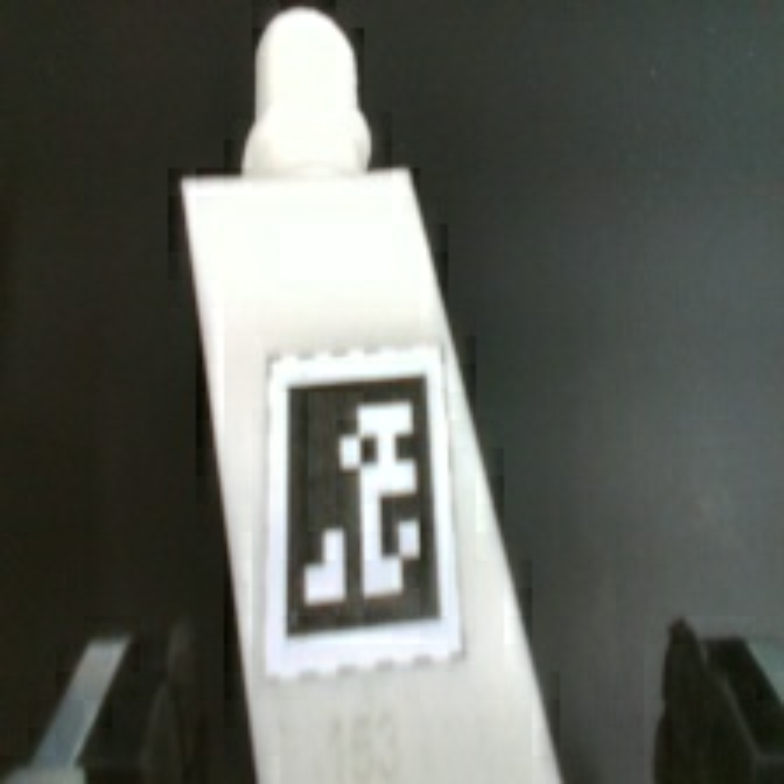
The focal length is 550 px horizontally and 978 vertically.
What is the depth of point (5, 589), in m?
0.10
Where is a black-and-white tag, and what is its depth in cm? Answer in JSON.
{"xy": [369, 509], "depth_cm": 7.5}
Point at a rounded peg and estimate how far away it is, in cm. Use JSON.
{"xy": [309, 89], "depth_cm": 10.3}
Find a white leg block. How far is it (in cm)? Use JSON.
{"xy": [369, 386], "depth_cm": 8.0}
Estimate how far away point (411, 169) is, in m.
0.13
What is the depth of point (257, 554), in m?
0.07
